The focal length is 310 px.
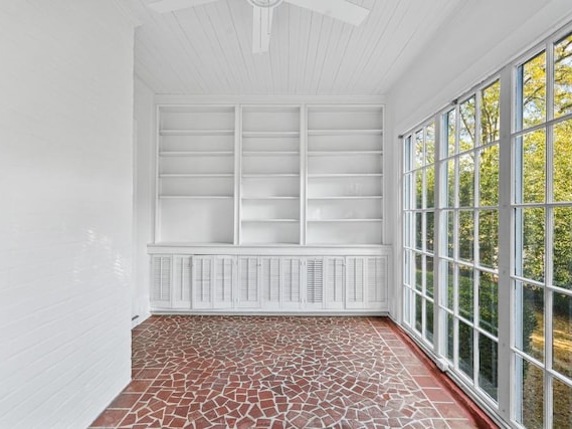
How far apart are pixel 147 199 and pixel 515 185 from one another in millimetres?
3800

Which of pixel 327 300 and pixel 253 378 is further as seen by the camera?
pixel 327 300

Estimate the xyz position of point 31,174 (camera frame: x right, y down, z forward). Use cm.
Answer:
(-123, -19, 151)

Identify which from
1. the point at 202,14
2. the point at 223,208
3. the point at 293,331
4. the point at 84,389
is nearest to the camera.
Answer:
the point at 84,389

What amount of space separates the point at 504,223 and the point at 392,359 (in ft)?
5.32

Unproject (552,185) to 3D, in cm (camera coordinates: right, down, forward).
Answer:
(133, -15, 151)

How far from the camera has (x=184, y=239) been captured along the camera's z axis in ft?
14.0

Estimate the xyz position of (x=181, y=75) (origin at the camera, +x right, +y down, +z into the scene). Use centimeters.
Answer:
(-118, -157, 350)

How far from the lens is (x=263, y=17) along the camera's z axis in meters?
1.99

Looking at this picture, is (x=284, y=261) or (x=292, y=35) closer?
(x=292, y=35)

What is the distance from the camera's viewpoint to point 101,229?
2048 millimetres

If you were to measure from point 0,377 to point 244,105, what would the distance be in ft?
11.6

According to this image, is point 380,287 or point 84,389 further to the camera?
point 380,287

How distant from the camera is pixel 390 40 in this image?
2.70m

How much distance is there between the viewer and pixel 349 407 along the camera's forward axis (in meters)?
2.10

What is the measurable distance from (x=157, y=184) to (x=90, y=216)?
88.6 inches

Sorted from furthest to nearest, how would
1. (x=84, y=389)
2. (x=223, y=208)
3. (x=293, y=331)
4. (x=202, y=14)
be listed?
(x=223, y=208), (x=293, y=331), (x=202, y=14), (x=84, y=389)

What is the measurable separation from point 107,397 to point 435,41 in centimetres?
373

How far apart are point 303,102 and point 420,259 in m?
2.44

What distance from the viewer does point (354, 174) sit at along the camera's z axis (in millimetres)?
4027

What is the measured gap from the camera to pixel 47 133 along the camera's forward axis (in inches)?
63.4

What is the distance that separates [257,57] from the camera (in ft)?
10.0

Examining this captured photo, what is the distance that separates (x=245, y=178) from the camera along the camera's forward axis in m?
4.27
